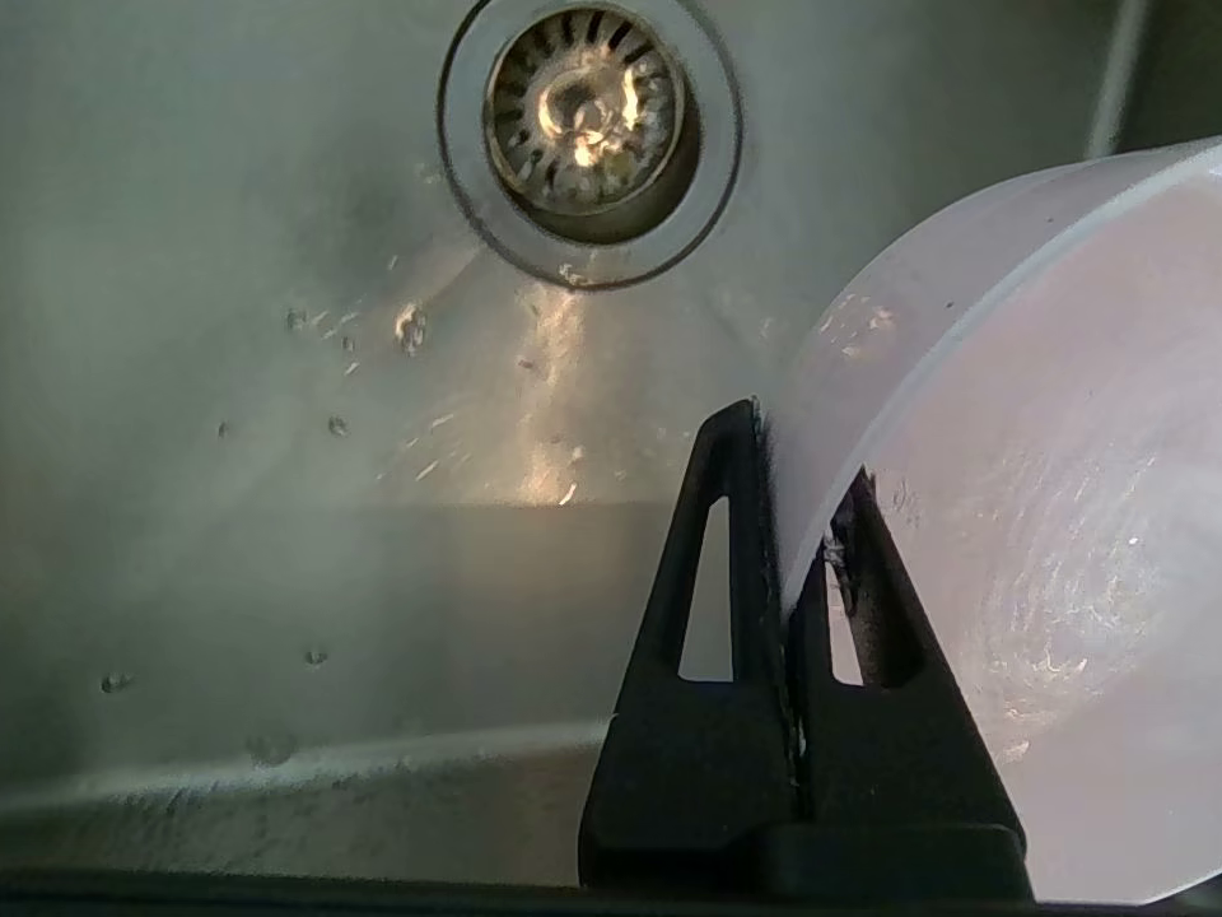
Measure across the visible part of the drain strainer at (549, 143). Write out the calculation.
True size ≈ 11.7 cm
Opposite edges: (442, 143), (738, 143)
Apparent size = 738 − 442 = 296 px
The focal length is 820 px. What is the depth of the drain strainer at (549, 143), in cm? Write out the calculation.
Distance = focal length × true size ÷ apparent size = 820 × 11.7 ÷ 296 = 32.4 cm
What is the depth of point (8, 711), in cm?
31.1
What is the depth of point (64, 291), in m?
0.276
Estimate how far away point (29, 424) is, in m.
0.287
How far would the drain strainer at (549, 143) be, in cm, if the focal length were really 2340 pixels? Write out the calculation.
Distance = focal length × true size ÷ apparent size = 2340 × 11.7 ÷ 296 = 92.5 cm
